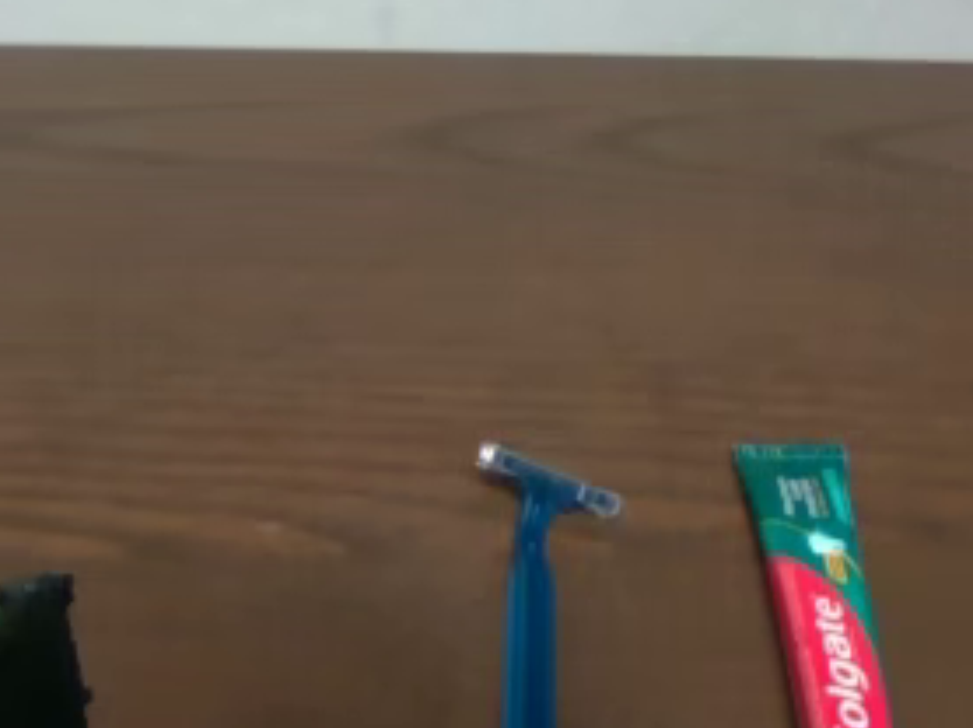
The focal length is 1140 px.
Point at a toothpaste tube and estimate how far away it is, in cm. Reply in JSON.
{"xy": [789, 470], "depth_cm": 34.1}
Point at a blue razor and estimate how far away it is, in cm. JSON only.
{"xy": [547, 488], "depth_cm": 33.9}
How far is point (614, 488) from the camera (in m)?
0.344
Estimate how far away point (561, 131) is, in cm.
54.6
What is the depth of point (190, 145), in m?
0.519
